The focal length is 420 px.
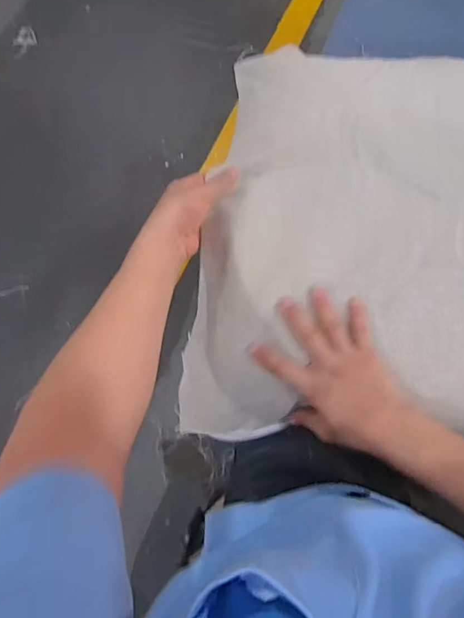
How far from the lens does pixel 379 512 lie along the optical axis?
1.316 ft

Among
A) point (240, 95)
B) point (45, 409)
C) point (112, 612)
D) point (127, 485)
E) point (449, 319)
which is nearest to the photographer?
point (112, 612)

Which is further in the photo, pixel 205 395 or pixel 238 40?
pixel 238 40

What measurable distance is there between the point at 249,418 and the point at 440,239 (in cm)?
32.8

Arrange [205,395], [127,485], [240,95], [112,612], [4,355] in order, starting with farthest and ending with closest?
[4,355] > [127,485] > [240,95] > [205,395] > [112,612]

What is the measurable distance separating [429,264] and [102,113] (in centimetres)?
155.7

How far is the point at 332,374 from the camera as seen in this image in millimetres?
481

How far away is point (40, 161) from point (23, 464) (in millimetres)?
1531

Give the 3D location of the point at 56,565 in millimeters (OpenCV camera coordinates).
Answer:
(-97, 141, 280)

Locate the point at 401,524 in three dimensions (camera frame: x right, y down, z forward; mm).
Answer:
(146, 179, 378)

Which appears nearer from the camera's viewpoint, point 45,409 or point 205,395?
point 45,409

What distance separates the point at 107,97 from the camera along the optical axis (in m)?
1.631

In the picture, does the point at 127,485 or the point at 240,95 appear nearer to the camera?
the point at 240,95

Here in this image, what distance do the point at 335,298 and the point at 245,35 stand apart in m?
1.535

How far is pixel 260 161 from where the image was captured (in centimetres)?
52.4

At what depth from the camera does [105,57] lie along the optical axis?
161.2 cm

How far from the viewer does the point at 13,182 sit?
61.48 inches

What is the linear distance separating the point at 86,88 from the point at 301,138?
143.9 centimetres

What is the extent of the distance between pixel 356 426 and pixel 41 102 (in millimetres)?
1693

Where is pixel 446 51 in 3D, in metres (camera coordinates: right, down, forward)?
(0.399, -0.475, 0.675)

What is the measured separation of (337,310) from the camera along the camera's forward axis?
1.655ft

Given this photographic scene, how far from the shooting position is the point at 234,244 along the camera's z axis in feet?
1.711

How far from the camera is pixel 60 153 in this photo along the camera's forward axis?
1624 millimetres
